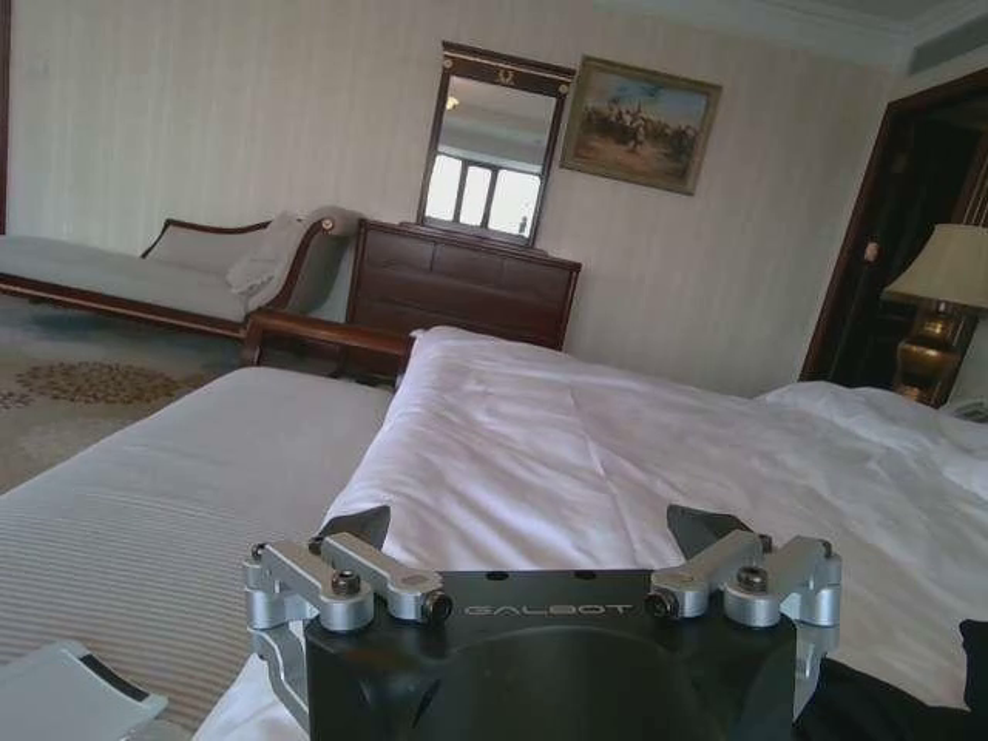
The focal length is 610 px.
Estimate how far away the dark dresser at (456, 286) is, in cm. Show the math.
Real span ≈ 111.6 cm
Opposite edges: (354, 271), (570, 303)
Span in pixels = √((570 − 354)² + (303 − 271)²) = 218 px
Distance from the camera = focal length × real span ÷ span in pixels = 610 × 111.6 ÷ 218 = 312.3 cm
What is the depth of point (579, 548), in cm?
60.8
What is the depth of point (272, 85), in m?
3.347
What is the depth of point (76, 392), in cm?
232.1
